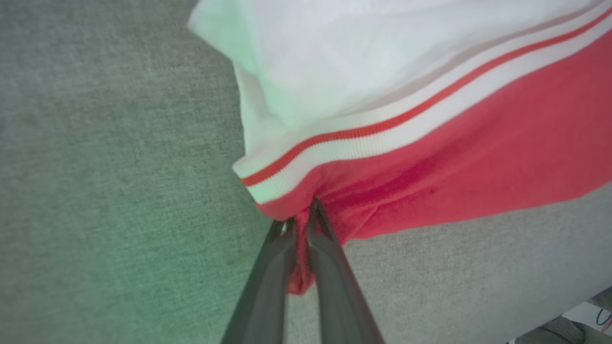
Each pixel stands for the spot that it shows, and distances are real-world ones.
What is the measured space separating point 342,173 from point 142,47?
0.279 feet

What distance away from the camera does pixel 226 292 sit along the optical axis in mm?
104

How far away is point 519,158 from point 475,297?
9.2 cm

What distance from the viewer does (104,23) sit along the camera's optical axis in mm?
74

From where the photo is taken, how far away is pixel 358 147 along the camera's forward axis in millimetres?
91

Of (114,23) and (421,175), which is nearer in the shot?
(114,23)

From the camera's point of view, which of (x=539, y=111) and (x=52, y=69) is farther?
(x=539, y=111)

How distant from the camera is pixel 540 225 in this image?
144 millimetres

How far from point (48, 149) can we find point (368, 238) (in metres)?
0.13

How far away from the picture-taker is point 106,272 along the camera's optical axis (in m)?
0.09

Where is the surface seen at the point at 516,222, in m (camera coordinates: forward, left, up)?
(0.134, -0.126, -0.034)

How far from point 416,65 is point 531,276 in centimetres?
17.3

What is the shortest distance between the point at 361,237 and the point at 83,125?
120 mm

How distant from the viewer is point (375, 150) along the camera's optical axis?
0.306 ft

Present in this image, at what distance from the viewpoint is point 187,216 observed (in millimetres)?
93

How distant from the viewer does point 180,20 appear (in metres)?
0.08

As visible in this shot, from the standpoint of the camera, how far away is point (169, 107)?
85mm

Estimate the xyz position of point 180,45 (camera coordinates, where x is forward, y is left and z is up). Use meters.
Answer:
(0.081, 0.044, 0.043)

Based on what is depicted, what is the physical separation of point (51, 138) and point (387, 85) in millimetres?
124

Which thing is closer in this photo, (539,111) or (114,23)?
(114,23)

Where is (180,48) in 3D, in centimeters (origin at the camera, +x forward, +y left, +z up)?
(8.1, 4.4, 4.2)
